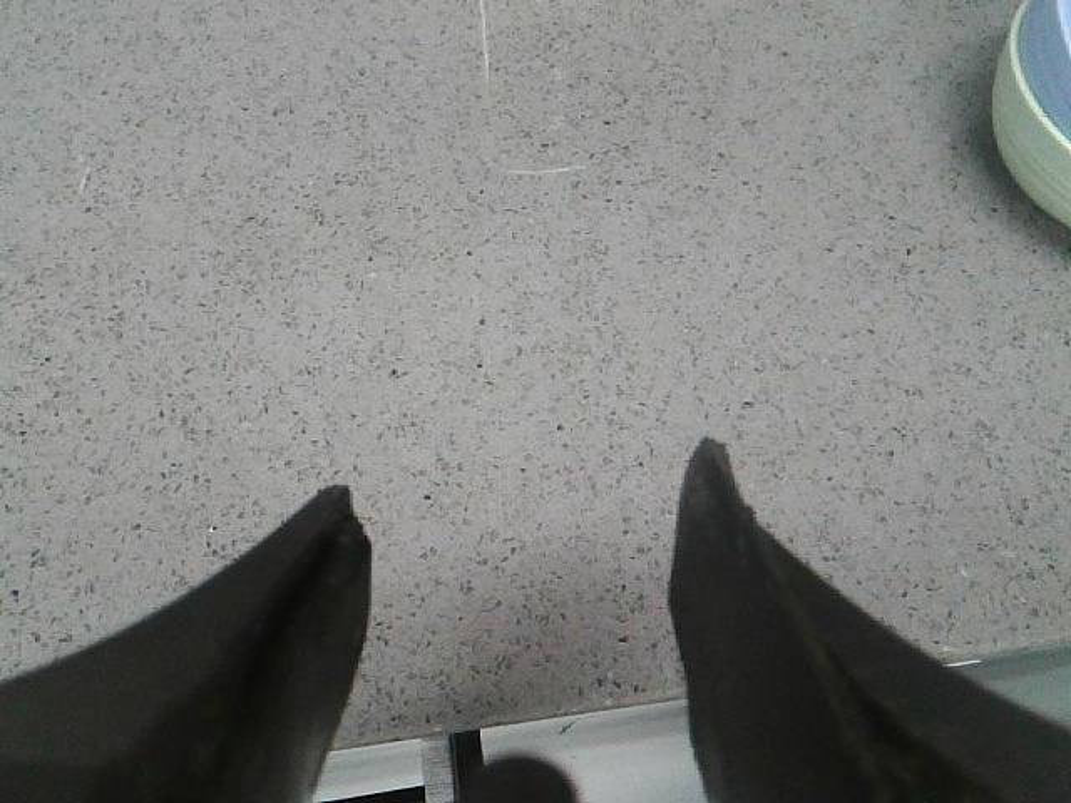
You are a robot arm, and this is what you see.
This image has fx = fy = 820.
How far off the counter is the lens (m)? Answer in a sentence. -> It's 0.285 meters up.
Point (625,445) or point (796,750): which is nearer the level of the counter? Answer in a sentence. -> It's point (625,445).
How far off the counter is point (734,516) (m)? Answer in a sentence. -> Its height is 0.183 meters.
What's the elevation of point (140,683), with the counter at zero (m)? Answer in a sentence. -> It's 0.211 meters up.
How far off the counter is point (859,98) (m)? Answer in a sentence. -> Its height is 0.000 meters.
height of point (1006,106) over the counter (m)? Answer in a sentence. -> Its height is 0.041 meters.
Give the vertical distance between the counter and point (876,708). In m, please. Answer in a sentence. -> Its height is 0.209 meters.
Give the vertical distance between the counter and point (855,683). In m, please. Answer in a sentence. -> Its height is 0.207 meters.
